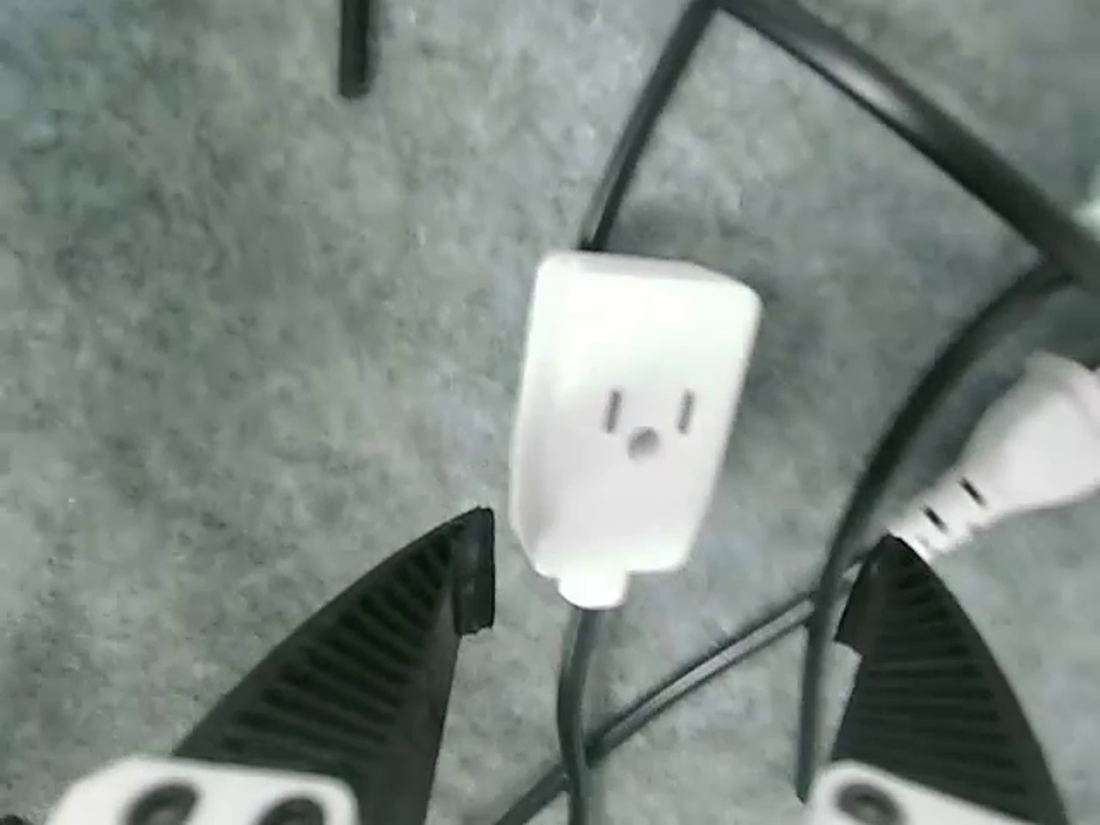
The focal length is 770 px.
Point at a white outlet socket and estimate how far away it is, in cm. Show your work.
Position in the image: (631, 428)
Endpoints: (515, 411), (724, 453)
Size in pixels = √((724 − 515)² + (453 − 411)²) = 213 px
Real size ≈ 3.4 cm
Depth = focal length × real size / size in pixels = 770 × 3.4 / 213 = 12.3 cm
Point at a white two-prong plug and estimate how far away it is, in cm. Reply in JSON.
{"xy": [1032, 444], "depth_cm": 12.6}
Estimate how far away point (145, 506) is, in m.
0.148
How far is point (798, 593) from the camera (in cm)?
15.2
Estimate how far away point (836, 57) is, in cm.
10.1
